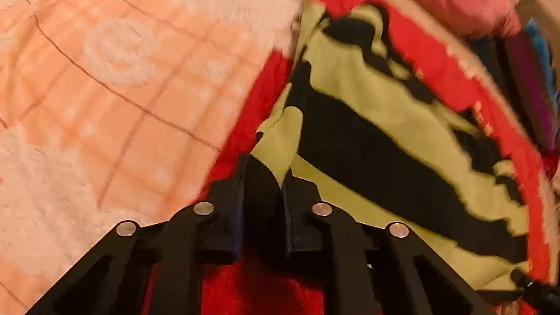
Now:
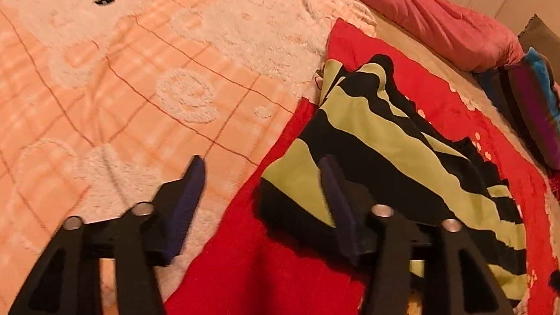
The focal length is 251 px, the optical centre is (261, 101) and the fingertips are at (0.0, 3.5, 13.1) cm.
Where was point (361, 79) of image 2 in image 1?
[352, 27]
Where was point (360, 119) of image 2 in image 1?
[351, 79]
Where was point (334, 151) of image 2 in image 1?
[313, 122]
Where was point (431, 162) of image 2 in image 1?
[440, 136]
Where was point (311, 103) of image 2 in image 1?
[284, 57]
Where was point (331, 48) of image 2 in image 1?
out of view
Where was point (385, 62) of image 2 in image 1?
[379, 11]
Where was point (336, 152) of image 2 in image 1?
[317, 125]
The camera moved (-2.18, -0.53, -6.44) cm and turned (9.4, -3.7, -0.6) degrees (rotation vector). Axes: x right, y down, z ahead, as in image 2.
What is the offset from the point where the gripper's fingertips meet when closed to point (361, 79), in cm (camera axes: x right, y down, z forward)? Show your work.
In image 1: (352, 27)
Lens distortion: too large to triangulate
Depth ≈ 24.6 cm
Right of the camera ≈ 10.4 cm
Down from the camera ≈ -2.2 cm
From the fingertips = (right, down, depth) − fingertips = (10.4, -2.2, 24.6) − (0.0, 3.5, 13.1) = (10.4, -5.7, 11.5) cm
Between the fingers? no
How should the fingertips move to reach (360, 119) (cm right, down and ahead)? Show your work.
In image 1: (351, 79)
Lens distortion: too large to triangulate
Depth ≈ 21.0 cm
Right of the camera ≈ 8.8 cm
Down from the camera ≈ 1.6 cm
From the fingertips = (right, down, depth) − fingertips = (8.8, 1.6, 21.0) − (0.0, 3.5, 13.1) = (8.8, -1.9, 7.9) cm
Between the fingers? no
